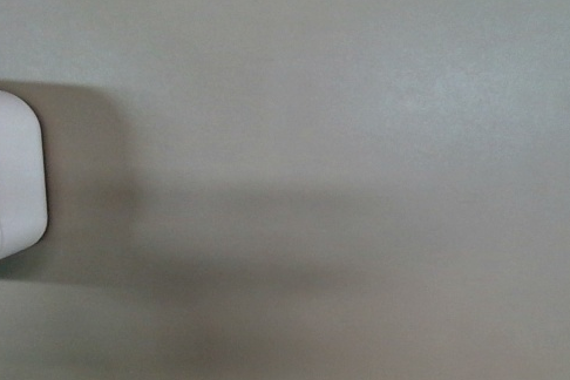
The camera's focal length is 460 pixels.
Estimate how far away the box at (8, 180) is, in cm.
51.1
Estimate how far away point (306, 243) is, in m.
0.571
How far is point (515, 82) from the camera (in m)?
0.512
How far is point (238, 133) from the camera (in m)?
0.547
